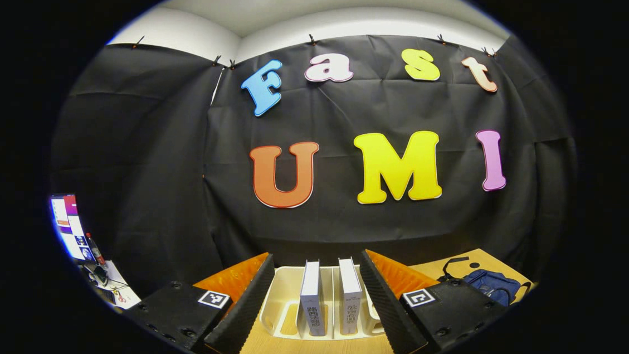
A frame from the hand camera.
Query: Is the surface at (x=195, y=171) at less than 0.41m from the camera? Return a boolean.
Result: false
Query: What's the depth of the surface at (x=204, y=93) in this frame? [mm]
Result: about 703mm
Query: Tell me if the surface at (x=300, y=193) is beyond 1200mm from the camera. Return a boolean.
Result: false
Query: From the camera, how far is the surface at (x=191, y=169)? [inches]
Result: about 25.6in
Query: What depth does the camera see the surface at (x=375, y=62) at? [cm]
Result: about 58.3cm
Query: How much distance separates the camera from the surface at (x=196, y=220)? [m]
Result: about 0.633m
